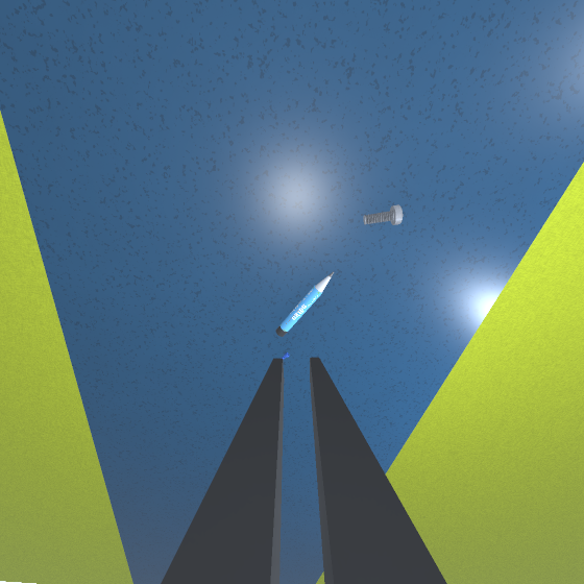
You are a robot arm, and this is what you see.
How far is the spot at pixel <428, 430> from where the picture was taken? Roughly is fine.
Roughly 161 centimetres
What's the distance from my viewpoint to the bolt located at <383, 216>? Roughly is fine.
Roughly 26 centimetres
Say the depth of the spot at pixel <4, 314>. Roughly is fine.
Roughly 123 centimetres
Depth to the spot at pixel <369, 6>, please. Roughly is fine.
Roughly 20 centimetres
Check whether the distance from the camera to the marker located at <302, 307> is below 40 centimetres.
Yes
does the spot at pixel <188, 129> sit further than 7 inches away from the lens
Yes
